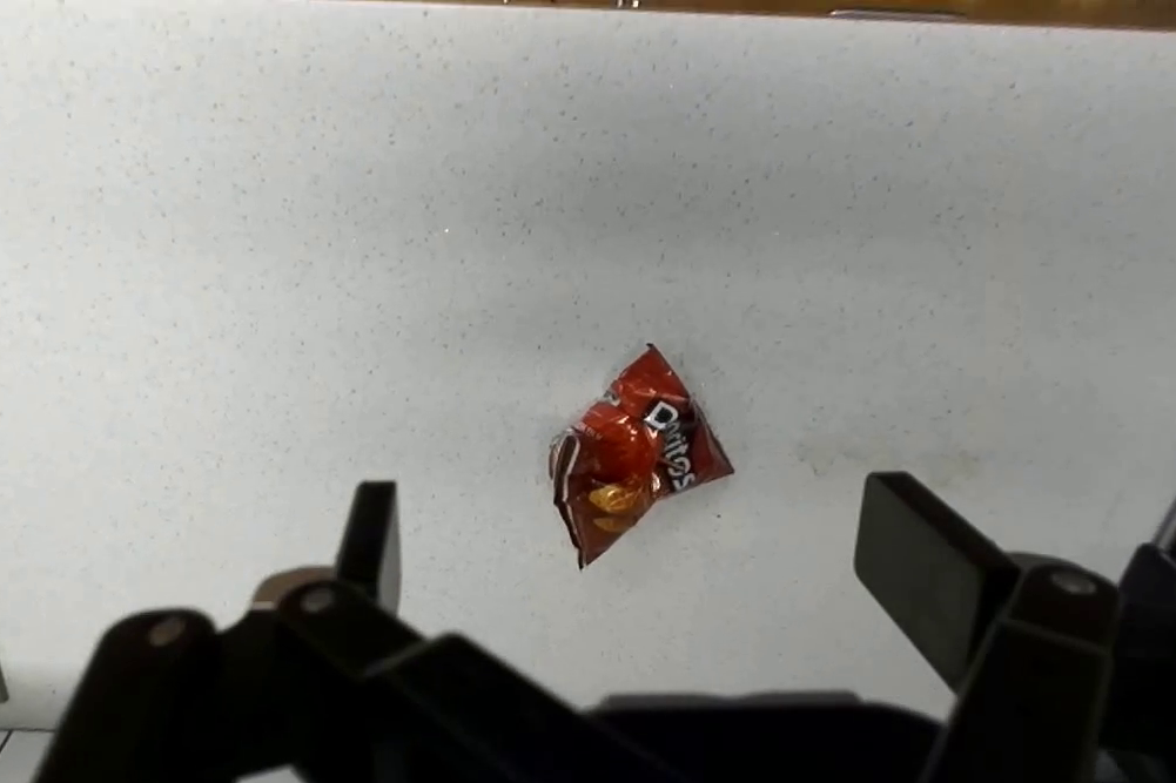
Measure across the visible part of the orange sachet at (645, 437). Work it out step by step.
Physical span ≈ 11.3 cm
Edge pixels: (554, 496), (697, 405)
Span in pixels = √((697 − 554)² + (496 − 405)²) = 169 px
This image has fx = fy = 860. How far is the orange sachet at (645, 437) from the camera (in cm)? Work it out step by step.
Distance = focal length × physical span / span in pixels = 860 × 11.3 / 169 = 57.5 cm
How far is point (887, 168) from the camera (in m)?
0.517
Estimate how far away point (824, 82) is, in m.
0.495
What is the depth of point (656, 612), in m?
0.695
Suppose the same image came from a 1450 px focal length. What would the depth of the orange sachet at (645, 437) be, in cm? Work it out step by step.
Distance = focal length × physical span / span in pixels = 1450 × 11.3 / 169 = 97.0 cm
